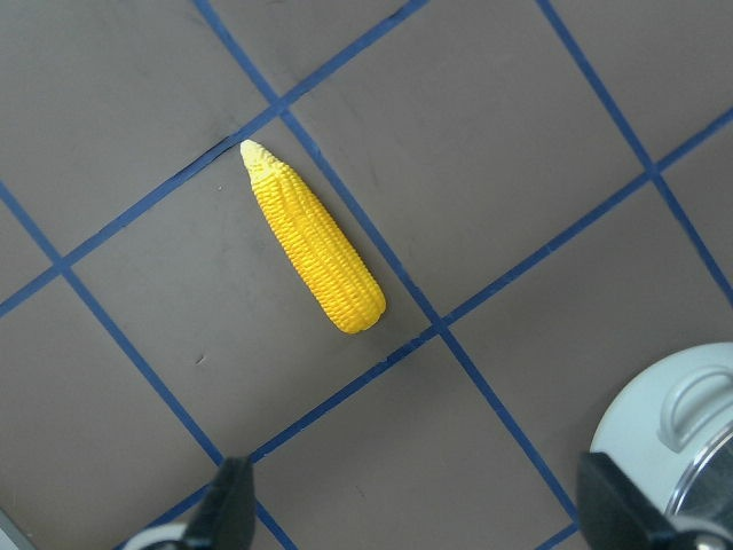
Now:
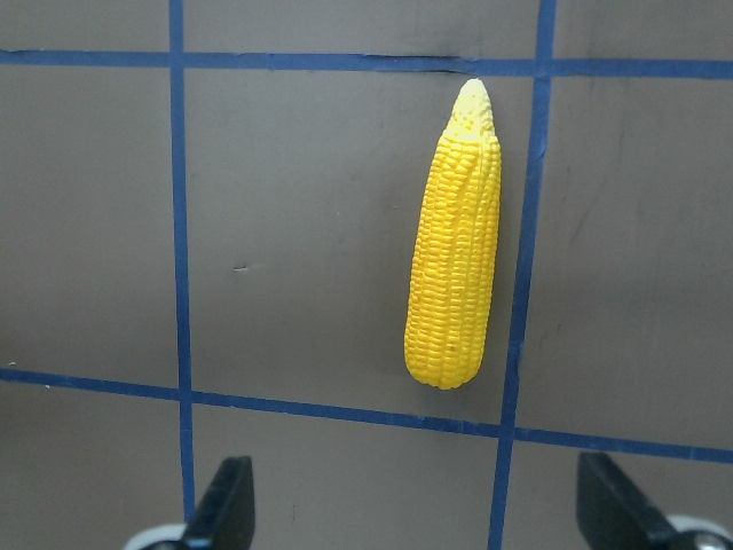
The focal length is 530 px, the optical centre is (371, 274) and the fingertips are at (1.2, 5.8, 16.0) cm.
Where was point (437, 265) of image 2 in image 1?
[306, 256]
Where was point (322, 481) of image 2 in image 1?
[361, 455]
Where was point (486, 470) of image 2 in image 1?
[449, 360]
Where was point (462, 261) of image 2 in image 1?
[318, 243]
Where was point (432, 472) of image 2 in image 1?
[420, 389]
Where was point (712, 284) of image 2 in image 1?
[470, 146]
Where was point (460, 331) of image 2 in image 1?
[352, 282]
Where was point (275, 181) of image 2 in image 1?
[179, 289]
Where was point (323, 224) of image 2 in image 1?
[228, 291]
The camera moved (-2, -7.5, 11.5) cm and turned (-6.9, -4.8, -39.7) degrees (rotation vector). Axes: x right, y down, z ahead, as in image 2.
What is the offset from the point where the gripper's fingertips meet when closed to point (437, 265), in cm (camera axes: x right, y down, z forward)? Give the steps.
In image 1: (306, 256)
Lens distortion: small
With the camera's turn undone = (306, 256) rotated by (6.9, 4.8, 39.7) degrees = (395, 174)
Disparity in y = 174 − 265 = -91 px
Pixels from centre = 174 − 274 = -100 px
Depth = (focal length × move down − pixels from centre × move ahead) ÷ disparity = (530 × (-7.5) − (-100) × 11.5) ÷ (-91) = (-3975 − (-1150)) ÷ (-91) = -2825 ÷ (-91) = 31.0 cm
Right of the camera = (x − centre x) × depth ÷ focal length = (437 − 371) × 31.0 ÷ 530 = 3.9 cm
Down from the camera = (y − centre y) × depth ÷ focal length = (265 − 274) × 31.0 ÷ 530 = -0.5 cm
From the fingertips = (right, down, depth) − fingertips = (3.9, -0.5, 31.0) − (1.2, 5.8, 16.0) = (2.7, -6.3, 15.0) cm
Is that point where the fingertips would close? no
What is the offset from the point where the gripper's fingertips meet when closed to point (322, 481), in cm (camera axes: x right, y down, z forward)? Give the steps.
In image 1: (361, 455)
Lens distortion: small
With the camera's turn undone = (361, 455) rotated by (6.9, 4.8, 39.7) degrees = (313, 359)
Disparity in y = 359 − 481 = -122 px
Pixels from centre = 359 − 274 = 85 px
Depth = (focal length × move down − pixels from centre × move ahead) ÷ disparity = (530 × (-7.5) − 85 × 11.5) ÷ (-122) = (-3975 − 977.5) ÷ (-122) = -4952.5 ÷ (-122) = 40.6 cm
Right of the camera = (x − centre x) × depth ÷ focal length = (322 − 371) × 40.6 ÷ 530 = -3.8 cm
Down from the camera = (y − centre y) × depth ÷ focal length = (481 − 274) × 40.6 ÷ 530 = 15.9 cm
From the fingertips = (right, down, depth) − fingertips = (-3.8, 15.9, 40.6) − (1.2, 5.8, 16.0) = (-5.0, 10.1, 24.6) cm
Is that point where the fingertips would close? no
